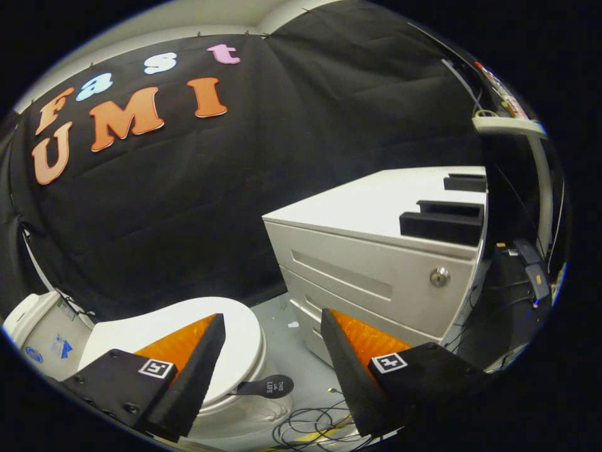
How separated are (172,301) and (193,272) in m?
0.247

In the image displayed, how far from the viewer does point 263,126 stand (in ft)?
3.312

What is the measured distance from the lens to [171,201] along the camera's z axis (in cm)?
82.0

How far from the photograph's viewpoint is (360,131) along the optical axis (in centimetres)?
95.2

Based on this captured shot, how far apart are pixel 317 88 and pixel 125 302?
5.904 ft

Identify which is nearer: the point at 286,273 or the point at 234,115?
the point at 286,273

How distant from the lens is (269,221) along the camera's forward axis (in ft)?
1.374

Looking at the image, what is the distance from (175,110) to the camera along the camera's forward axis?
728 millimetres

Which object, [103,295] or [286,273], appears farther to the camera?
[103,295]

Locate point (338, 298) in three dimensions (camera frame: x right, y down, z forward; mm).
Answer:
(68, 143, 336)

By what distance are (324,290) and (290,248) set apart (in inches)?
4.52

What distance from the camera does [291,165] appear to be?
44.47 inches

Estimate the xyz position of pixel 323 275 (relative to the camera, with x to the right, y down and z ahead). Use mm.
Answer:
(41, 96, 343)

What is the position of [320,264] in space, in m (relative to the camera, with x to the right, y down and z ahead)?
(0.034, 0.073, 0.338)

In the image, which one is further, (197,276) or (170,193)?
(197,276)

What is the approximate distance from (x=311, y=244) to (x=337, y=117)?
3.298 feet

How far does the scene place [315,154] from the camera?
46.38 inches

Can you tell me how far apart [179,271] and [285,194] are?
0.754 metres

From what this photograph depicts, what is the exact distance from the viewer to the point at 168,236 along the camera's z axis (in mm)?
839

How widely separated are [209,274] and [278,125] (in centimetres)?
103.6

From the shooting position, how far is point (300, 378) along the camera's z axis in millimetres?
548
